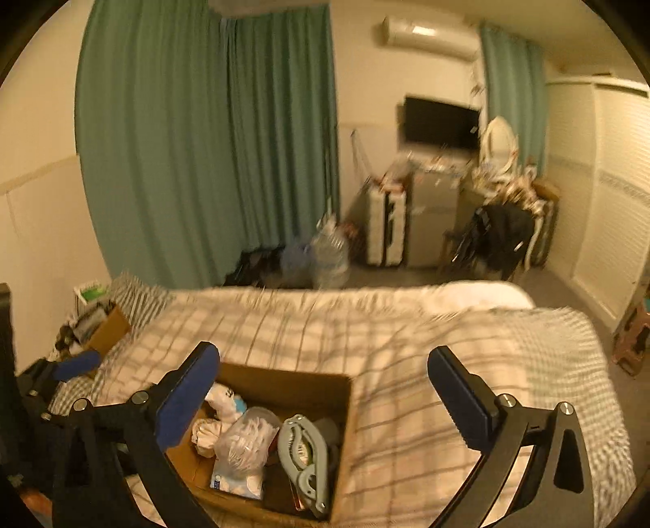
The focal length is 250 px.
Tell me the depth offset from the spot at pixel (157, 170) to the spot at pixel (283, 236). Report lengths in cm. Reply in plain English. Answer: 135.3 centimetres farther.
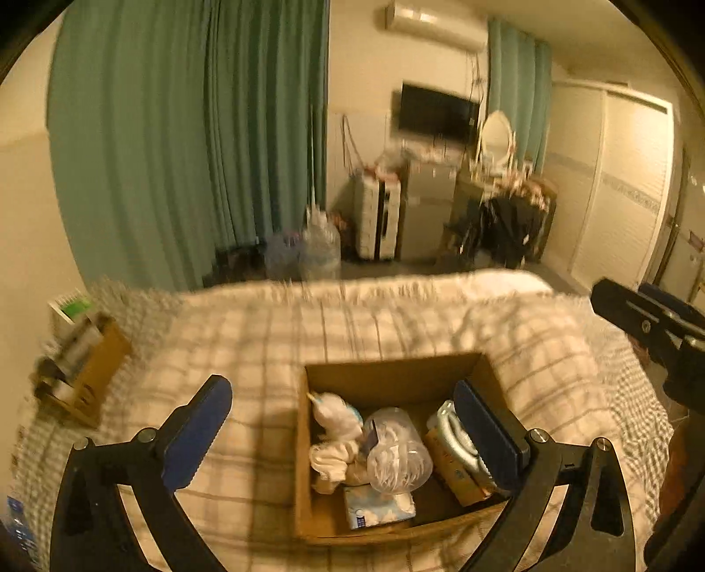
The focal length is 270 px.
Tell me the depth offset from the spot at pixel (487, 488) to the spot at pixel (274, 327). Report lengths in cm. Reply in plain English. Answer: 25.3 centimetres farther.
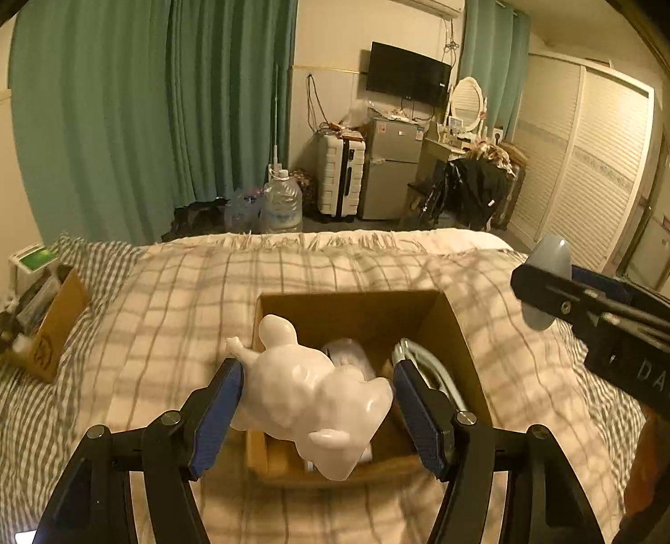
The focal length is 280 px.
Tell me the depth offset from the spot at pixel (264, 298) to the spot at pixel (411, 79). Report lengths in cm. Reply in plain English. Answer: 148.4 centimetres farther.
